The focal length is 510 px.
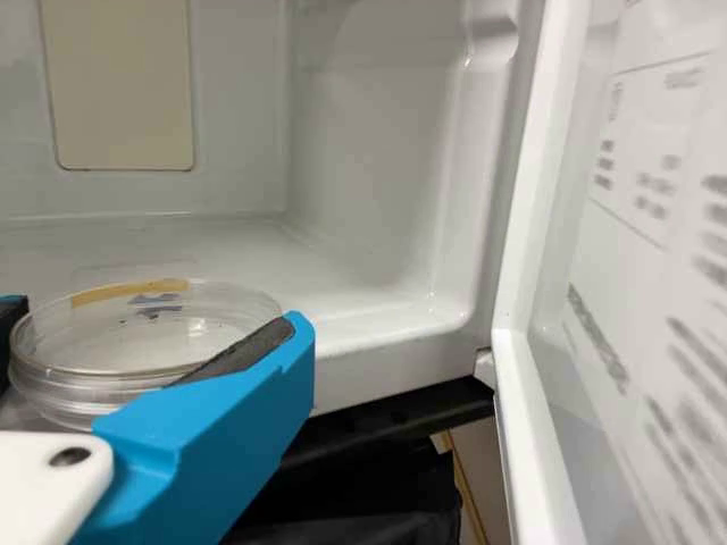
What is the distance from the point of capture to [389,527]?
9.13 inches

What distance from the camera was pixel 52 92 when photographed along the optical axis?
14.18 inches

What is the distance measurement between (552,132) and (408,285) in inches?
4.78

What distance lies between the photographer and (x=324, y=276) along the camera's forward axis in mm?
328

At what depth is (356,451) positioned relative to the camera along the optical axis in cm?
24.4

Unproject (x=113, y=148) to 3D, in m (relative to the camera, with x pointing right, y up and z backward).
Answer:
(-0.190, 0.093, -0.390)

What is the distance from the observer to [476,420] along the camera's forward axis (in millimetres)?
259

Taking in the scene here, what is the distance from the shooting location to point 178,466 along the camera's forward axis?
68mm

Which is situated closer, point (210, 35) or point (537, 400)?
point (537, 400)

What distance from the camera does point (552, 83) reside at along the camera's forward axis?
206mm

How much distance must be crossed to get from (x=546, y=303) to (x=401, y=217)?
12.0 centimetres

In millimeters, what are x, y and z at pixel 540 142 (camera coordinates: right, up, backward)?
(73, 53, -213)

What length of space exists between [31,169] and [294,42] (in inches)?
8.71

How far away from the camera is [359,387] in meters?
0.24

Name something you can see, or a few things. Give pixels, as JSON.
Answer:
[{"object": "yellowish strip", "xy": [125, 291]}]

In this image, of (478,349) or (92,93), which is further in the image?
(92,93)

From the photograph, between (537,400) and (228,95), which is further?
(228,95)

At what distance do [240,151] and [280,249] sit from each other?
0.359ft
